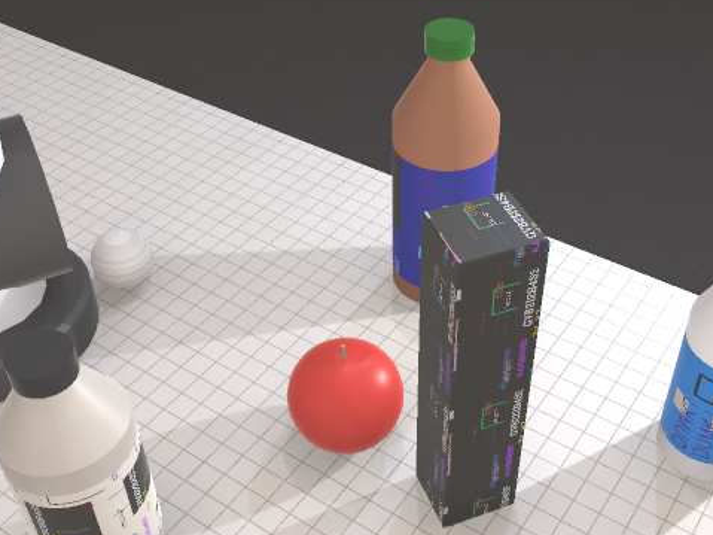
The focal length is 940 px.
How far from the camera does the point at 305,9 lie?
8.110ft

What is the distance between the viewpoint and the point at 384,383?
0.53m

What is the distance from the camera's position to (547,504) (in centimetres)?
53.2

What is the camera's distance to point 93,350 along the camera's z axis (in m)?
0.63

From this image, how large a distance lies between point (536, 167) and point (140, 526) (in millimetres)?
1542

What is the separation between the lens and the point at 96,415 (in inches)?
17.22

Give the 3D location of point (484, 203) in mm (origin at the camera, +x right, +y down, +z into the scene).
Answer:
(58, -29, 426)

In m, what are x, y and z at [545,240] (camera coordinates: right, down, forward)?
(0.082, -0.012, 0.405)

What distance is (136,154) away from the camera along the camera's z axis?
808mm

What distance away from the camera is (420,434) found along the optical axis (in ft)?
1.70

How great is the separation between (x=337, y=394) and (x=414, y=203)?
14.6 centimetres

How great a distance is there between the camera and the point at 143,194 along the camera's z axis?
0.77 m

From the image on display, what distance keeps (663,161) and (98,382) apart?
1672 millimetres
